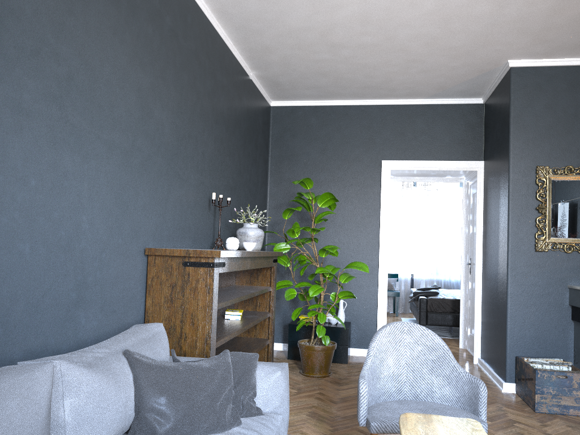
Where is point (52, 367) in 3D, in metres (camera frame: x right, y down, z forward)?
(-0.77, 0.46, 1.62)

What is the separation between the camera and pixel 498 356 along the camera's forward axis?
478cm

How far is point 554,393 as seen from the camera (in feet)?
12.7

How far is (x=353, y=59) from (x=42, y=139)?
3.38 m

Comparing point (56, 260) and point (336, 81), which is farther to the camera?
point (336, 81)

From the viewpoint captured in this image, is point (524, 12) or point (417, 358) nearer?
point (417, 358)

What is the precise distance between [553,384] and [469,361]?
1.89 meters

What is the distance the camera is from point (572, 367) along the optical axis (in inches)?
162

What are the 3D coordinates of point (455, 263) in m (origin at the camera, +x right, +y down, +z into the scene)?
(3.29, 0.75, 10.00)

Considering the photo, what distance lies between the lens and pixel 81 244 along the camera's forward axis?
230 centimetres

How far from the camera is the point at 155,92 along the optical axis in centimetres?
300

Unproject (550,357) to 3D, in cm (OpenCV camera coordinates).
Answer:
(230, 117, 443)

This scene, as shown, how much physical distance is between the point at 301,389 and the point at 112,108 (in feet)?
9.31

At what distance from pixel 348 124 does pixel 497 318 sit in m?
2.72

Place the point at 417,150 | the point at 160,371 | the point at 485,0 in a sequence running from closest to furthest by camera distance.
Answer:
the point at 160,371 < the point at 485,0 < the point at 417,150

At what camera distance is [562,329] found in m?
4.43

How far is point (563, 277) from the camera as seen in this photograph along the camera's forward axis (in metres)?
4.45

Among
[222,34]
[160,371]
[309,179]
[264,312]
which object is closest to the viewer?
[160,371]

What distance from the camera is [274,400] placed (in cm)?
248

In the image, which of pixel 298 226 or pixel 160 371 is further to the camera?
pixel 298 226

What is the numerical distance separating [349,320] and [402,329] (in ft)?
10.3

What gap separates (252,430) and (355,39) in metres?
3.33

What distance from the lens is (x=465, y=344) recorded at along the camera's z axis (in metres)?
6.49
